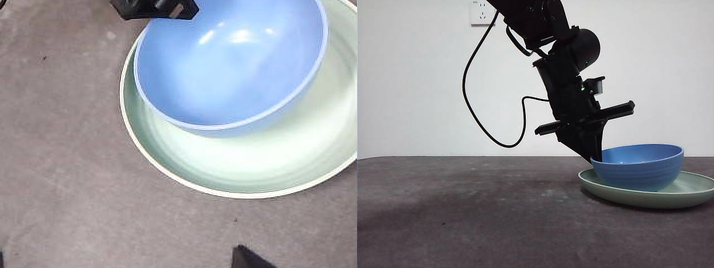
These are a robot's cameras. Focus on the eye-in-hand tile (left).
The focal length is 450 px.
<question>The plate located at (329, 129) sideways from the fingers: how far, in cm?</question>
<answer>Right 15.5 centimetres</answer>
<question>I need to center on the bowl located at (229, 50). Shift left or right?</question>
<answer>Right</answer>
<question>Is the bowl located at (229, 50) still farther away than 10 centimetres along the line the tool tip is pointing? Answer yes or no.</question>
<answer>Yes</answer>
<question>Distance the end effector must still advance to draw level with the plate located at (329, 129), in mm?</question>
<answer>About 212 millimetres</answer>
